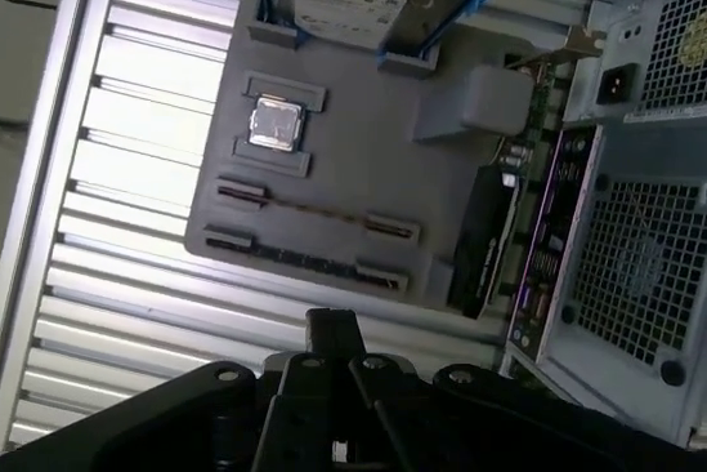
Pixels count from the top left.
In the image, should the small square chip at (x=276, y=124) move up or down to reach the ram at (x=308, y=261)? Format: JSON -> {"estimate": "down"}
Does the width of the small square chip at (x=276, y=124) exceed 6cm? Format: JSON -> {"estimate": false}
